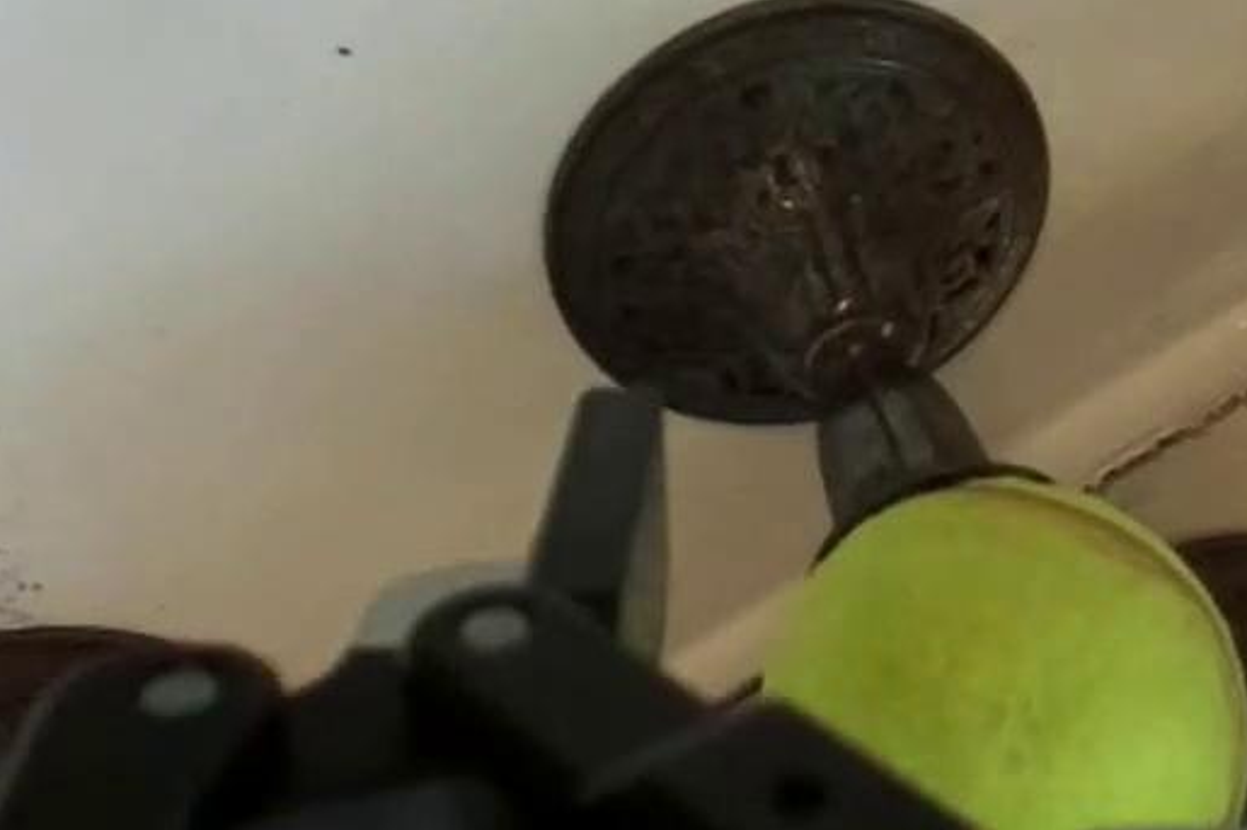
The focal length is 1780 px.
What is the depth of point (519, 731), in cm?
10.4
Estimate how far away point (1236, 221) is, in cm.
35.0
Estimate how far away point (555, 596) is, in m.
0.12
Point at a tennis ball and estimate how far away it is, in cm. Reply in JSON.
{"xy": [1003, 644], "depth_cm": 21.0}
